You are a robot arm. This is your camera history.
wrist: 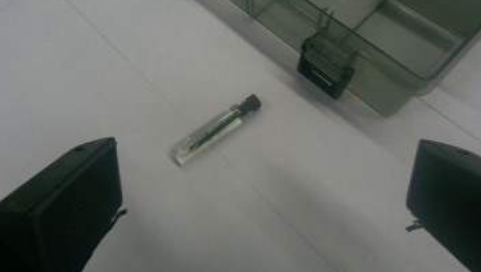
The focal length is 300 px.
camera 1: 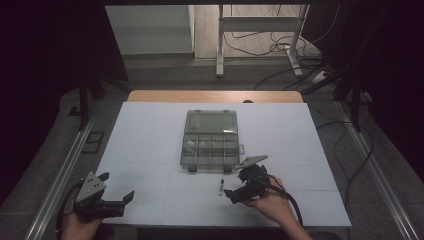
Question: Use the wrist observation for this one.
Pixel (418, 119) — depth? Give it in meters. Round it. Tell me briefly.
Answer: 0.15 m or so.

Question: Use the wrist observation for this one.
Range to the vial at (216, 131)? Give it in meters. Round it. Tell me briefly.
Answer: The camera is 0.15 m from the vial at (216, 131).

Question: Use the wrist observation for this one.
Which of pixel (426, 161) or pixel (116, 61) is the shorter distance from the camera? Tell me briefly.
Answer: That's pixel (426, 161).

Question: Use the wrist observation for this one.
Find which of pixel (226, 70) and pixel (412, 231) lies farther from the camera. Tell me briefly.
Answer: My answer is pixel (226, 70).

